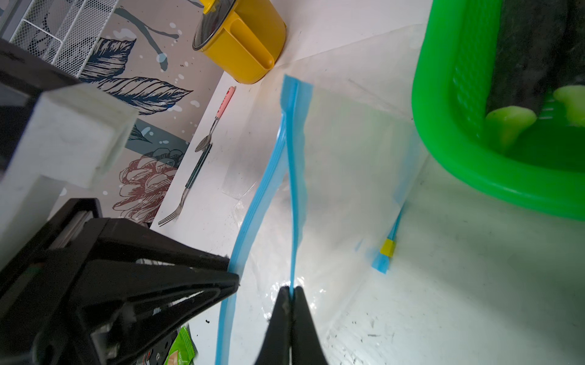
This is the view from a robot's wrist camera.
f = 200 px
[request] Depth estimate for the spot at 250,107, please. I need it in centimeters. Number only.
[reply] 44.2
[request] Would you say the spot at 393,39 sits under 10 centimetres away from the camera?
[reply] No.
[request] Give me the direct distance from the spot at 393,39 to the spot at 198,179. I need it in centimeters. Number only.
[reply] 45.1
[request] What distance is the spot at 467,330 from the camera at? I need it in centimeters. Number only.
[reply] 14.5
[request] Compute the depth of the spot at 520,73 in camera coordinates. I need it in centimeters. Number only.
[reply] 14.6
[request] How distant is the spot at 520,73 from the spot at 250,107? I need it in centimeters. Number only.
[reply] 39.6
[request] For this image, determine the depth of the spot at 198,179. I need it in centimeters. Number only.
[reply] 48.9
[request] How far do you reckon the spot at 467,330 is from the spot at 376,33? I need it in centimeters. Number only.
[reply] 32.2
